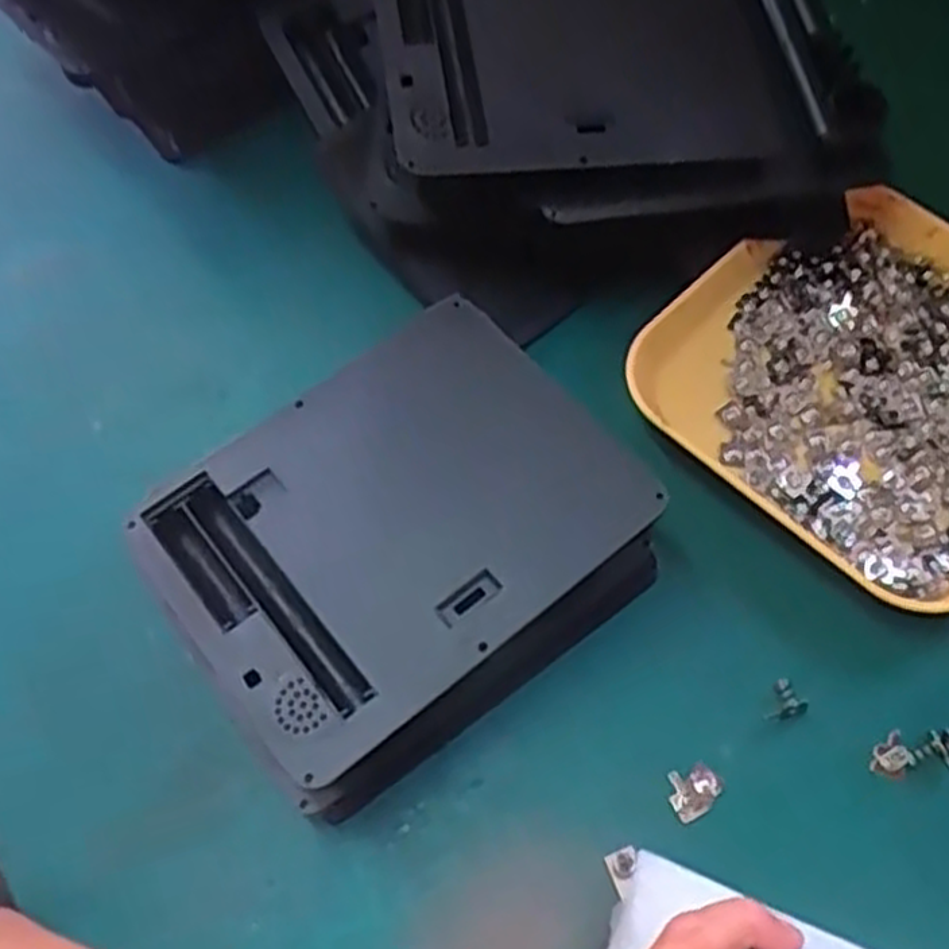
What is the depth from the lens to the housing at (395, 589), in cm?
32.2
